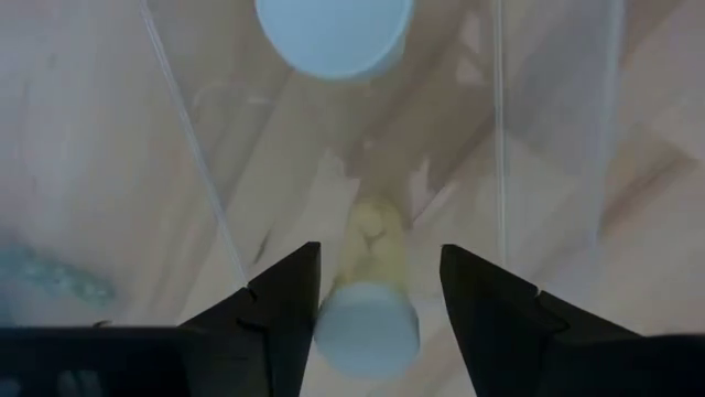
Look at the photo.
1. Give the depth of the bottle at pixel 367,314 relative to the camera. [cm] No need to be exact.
9
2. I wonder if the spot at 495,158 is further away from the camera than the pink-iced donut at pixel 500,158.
not in frame
